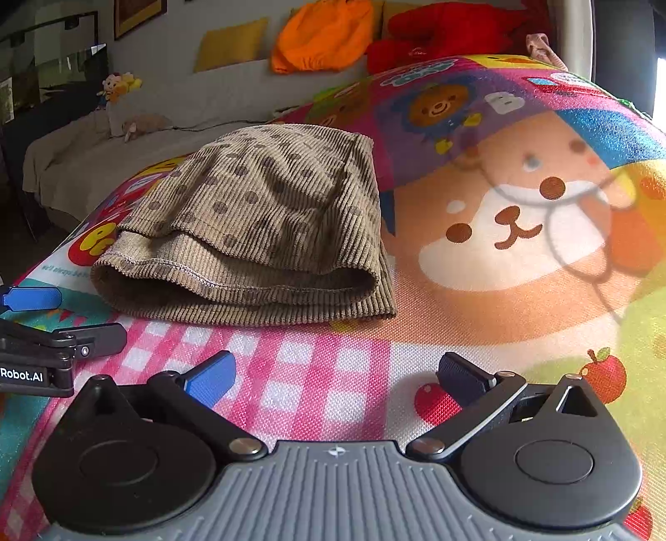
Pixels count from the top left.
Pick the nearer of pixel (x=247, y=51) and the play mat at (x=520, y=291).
play mat at (x=520, y=291)

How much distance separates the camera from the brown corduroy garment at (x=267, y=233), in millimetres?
195

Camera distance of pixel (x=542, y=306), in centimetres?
15.5

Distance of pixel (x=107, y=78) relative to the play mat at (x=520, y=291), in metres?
2.457

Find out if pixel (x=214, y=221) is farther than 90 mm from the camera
yes

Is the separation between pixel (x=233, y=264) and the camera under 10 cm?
no

